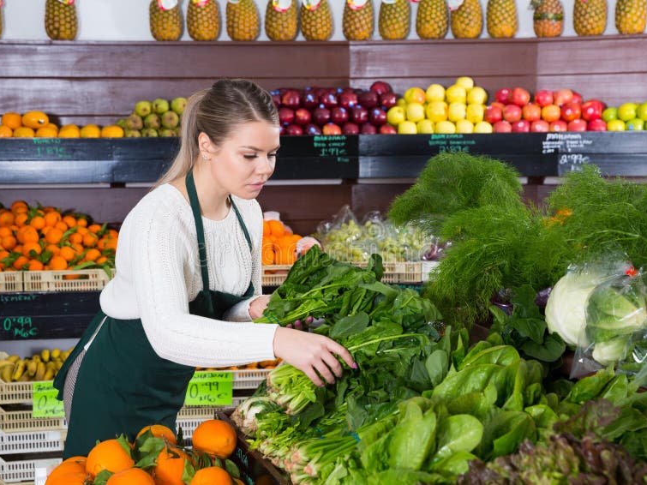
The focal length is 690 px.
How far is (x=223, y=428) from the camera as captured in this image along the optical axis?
1433mm

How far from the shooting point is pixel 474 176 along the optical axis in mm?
2006

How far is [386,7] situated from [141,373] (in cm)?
299

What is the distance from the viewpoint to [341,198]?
4.34 meters

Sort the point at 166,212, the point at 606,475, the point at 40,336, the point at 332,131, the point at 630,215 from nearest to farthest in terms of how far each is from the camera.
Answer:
the point at 606,475, the point at 630,215, the point at 166,212, the point at 40,336, the point at 332,131

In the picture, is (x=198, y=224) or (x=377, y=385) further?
(x=198, y=224)

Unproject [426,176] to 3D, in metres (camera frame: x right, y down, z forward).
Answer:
(0.31, -0.20, 2.10)

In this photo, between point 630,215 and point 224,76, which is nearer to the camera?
point 630,215

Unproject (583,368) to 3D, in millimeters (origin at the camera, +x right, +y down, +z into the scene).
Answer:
(465, 227, 1244)

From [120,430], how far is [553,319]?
131 cm

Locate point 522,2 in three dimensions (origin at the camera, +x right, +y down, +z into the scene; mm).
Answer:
(1247, -1503, 4353)

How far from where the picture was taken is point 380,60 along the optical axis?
4.29 m

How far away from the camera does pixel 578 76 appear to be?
4374mm

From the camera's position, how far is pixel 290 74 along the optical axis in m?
4.23

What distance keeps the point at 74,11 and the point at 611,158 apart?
316 centimetres

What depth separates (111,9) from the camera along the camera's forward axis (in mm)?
4069

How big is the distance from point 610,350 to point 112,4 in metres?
3.70

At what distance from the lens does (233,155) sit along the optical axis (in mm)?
1807

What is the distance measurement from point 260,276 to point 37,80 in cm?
251

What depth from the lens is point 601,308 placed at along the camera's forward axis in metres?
1.22

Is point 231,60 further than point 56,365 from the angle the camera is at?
Yes

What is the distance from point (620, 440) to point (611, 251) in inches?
16.3

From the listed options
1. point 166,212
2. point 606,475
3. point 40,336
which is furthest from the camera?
point 40,336
